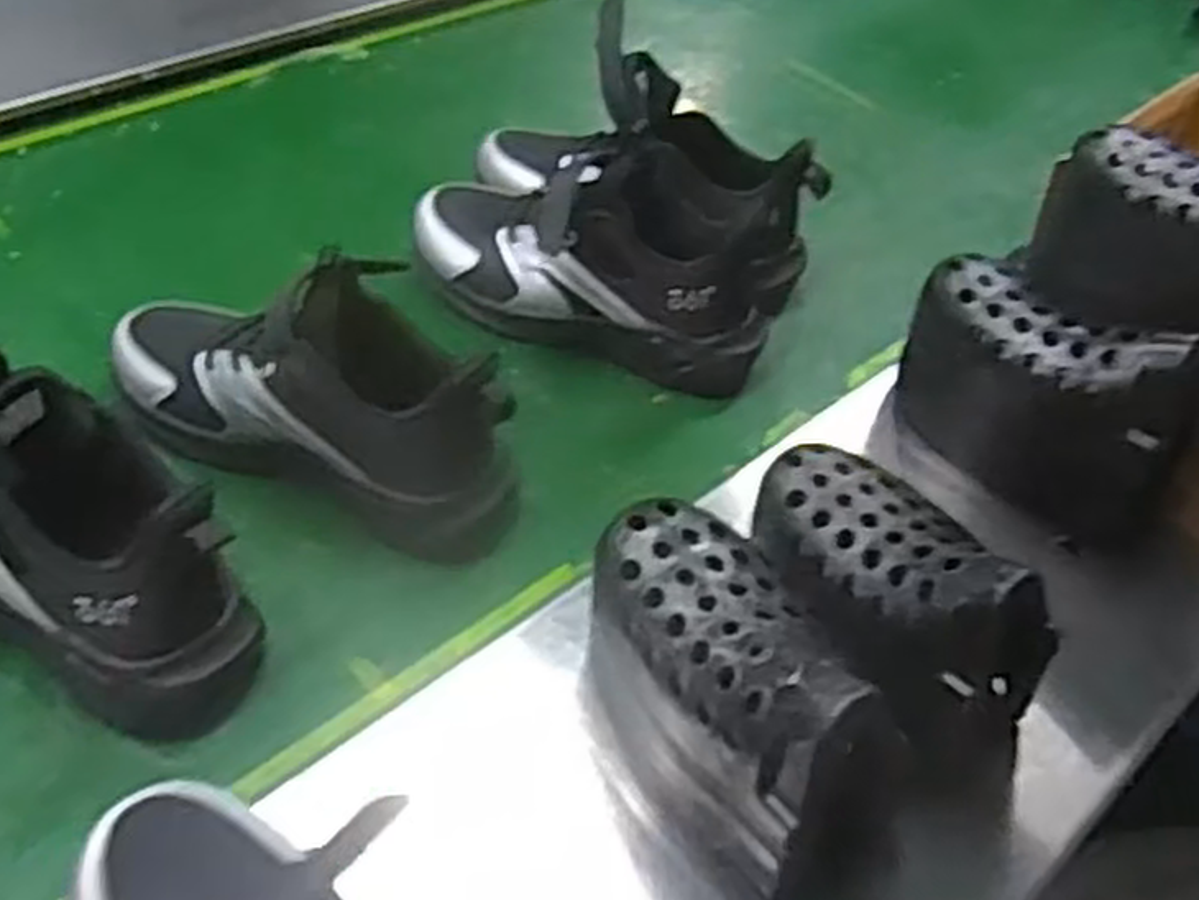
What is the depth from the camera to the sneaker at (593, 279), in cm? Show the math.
Opposite edges: (417, 202), (774, 321)
Real size across the line of sight ≈ 23.5 cm
Apparent size = √((774 − 417)² + (321 − 202)²) = 376 px
Focal length ≈ 1230 px
Depth = focal length × real size / apparent size = 1230 × 23.5 / 376 = 76.9 cm
